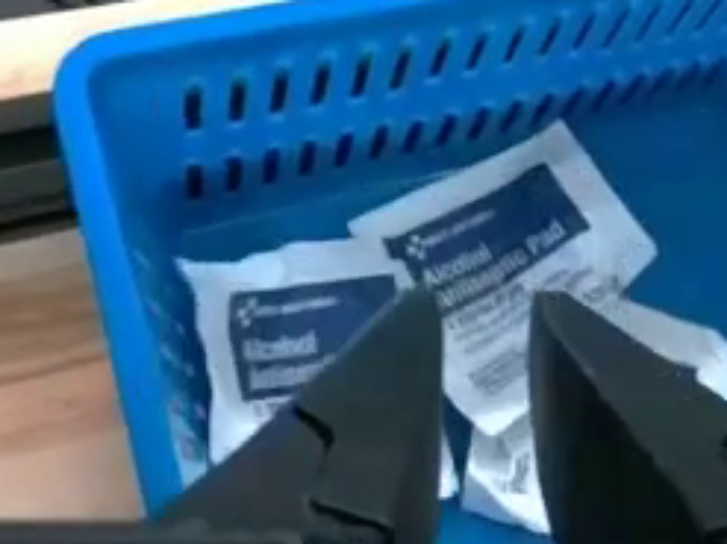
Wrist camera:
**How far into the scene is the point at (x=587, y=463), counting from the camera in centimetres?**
8.2

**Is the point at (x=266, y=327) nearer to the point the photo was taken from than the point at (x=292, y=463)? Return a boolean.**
False

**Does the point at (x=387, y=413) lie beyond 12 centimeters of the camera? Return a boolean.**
False

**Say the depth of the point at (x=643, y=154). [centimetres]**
20.3

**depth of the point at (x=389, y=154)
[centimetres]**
18.7

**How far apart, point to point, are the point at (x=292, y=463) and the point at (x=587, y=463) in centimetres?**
2.8

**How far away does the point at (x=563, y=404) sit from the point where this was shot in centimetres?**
8.8

